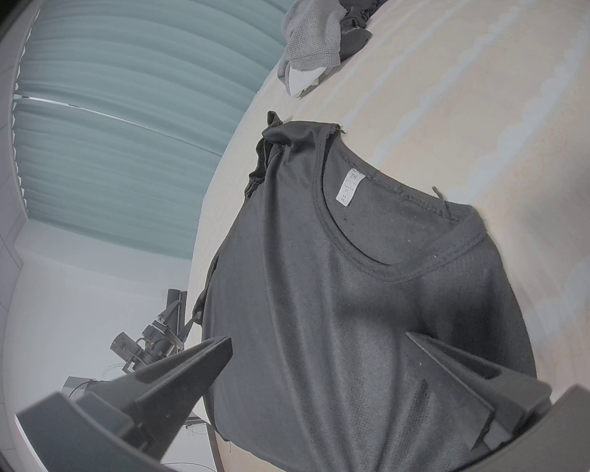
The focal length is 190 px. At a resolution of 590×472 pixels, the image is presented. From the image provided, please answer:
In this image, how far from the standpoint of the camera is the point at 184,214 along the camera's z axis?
6.253 feet

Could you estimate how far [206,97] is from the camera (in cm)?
114.3

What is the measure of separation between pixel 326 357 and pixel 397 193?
13.2 centimetres

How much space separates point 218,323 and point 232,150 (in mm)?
749

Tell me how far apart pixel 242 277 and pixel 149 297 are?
2.466 metres

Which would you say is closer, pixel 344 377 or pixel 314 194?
pixel 344 377

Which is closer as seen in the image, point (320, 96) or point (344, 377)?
point (344, 377)

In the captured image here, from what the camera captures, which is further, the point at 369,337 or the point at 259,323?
the point at 259,323

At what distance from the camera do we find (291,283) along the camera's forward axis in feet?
0.610

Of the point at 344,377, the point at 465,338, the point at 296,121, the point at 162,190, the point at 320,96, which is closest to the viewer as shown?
the point at 465,338

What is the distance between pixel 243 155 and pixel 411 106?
52.3cm

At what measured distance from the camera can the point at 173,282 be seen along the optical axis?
2.194 metres

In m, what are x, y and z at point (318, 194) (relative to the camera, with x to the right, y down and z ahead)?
(0.023, -0.042, 0.186)

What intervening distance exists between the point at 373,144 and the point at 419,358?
0.159 m

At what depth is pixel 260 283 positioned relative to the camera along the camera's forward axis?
0.785ft

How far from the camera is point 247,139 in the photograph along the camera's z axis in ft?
1.924

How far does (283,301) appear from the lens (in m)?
0.184

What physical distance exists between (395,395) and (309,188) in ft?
0.633

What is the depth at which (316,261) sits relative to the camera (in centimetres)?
16.5

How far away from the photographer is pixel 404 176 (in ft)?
0.374

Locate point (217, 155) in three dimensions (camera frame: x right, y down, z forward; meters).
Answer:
(-0.684, -0.703, 1.515)

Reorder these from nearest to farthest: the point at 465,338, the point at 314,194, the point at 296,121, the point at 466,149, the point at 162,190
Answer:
1. the point at 465,338
2. the point at 466,149
3. the point at 314,194
4. the point at 296,121
5. the point at 162,190

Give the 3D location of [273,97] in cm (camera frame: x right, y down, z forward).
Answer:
(-7.4, -42.4, 50.2)
